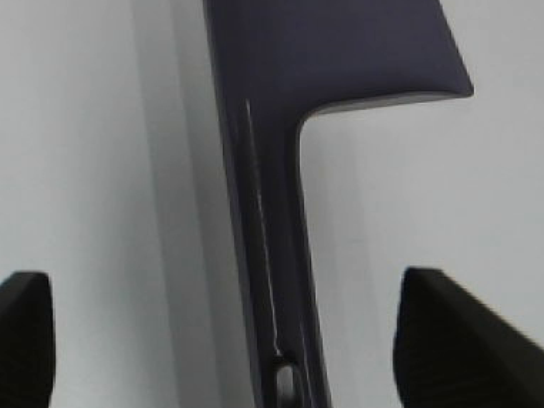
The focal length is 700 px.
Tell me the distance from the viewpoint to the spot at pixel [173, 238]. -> 30.2 centimeters, roughly.
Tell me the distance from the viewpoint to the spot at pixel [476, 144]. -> 32.9 centimeters, roughly.
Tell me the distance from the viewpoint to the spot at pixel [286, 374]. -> 30.4 centimeters, roughly.
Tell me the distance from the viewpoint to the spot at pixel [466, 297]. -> 11.0 centimeters, roughly.
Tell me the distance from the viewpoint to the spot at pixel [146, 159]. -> 30.2 centimeters, roughly.
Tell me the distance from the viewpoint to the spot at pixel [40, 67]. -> 29.6 centimeters, roughly.
